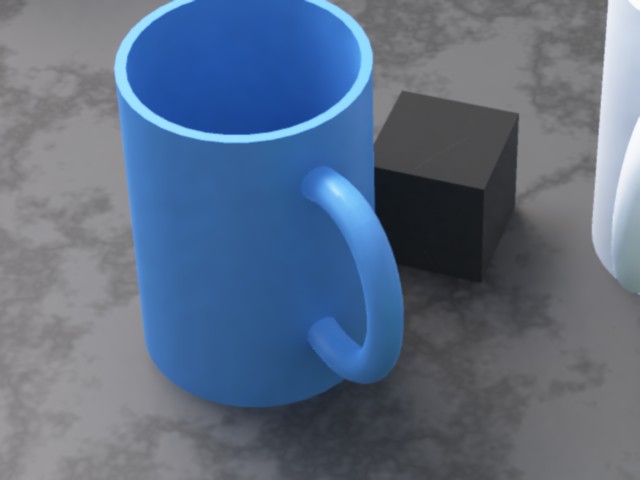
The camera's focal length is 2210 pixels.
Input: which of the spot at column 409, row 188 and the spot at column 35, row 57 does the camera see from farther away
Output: spot at column 35, row 57
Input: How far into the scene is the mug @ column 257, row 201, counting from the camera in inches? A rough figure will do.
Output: 23
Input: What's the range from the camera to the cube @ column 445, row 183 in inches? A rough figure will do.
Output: 26
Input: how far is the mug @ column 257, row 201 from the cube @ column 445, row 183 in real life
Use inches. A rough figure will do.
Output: 3
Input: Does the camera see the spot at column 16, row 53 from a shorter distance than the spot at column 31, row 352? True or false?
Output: False
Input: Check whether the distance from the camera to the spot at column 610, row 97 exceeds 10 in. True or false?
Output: True
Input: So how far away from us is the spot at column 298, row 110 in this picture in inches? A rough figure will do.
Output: 26
